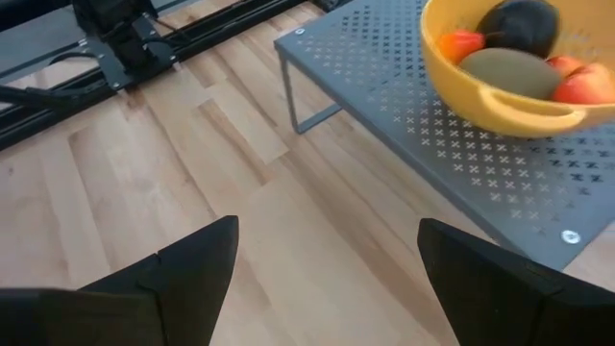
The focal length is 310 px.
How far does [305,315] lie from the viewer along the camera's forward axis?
0.33m

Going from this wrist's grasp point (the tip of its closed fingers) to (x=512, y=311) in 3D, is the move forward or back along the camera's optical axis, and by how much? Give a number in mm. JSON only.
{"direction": "back", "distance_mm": 40}

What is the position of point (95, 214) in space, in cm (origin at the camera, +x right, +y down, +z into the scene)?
(-28.9, 5.5, 42.6)

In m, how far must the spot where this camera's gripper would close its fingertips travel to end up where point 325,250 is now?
0.27

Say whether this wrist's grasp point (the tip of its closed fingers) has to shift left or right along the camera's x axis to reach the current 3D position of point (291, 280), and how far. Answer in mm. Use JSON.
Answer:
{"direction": "left", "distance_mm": 26}

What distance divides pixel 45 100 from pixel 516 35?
64.0 centimetres

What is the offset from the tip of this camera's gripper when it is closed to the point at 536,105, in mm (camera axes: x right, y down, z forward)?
(111, -55, 53)

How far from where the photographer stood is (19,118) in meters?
0.52

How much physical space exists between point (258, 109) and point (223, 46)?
0.20 m

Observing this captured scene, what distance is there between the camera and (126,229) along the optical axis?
408 millimetres

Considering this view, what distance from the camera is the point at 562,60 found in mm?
219

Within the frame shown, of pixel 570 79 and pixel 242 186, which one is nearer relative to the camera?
pixel 570 79

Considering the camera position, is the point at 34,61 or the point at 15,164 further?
the point at 34,61

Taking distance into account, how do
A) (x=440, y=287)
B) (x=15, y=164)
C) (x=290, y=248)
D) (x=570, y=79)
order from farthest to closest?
(x=15, y=164) > (x=290, y=248) > (x=570, y=79) > (x=440, y=287)

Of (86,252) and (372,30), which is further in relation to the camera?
(86,252)

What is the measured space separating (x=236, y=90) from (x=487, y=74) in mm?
411

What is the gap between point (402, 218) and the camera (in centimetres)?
37.8

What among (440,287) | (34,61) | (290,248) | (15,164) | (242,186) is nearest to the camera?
(440,287)

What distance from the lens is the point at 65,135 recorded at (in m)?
0.52

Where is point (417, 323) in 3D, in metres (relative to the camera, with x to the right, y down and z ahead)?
(0.115, 0.151, 0.315)

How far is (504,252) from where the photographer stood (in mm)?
80

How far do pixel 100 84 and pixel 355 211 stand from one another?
0.50 m

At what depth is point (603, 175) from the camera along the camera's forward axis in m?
0.22

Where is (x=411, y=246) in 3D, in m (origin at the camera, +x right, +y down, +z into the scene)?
(0.123, 0.082, 0.359)

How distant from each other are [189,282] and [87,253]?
421mm

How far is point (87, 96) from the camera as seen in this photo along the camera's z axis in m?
0.54
